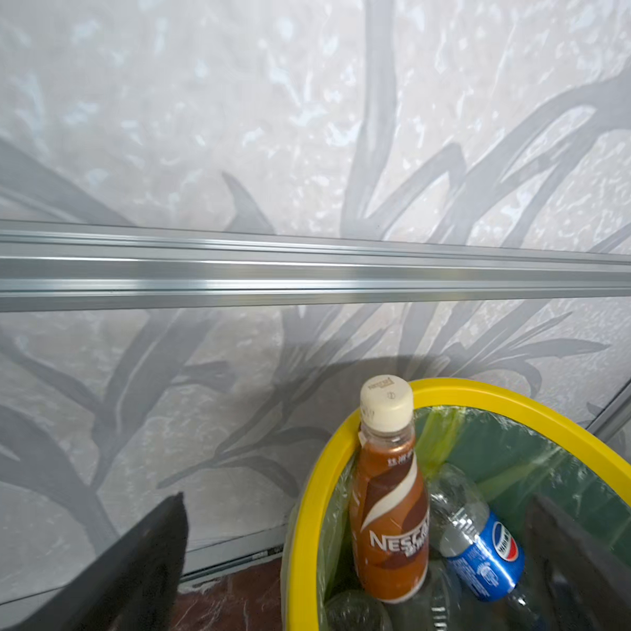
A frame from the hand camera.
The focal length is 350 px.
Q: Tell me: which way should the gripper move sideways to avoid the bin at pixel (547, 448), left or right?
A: left
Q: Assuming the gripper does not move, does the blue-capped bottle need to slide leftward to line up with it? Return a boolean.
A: True
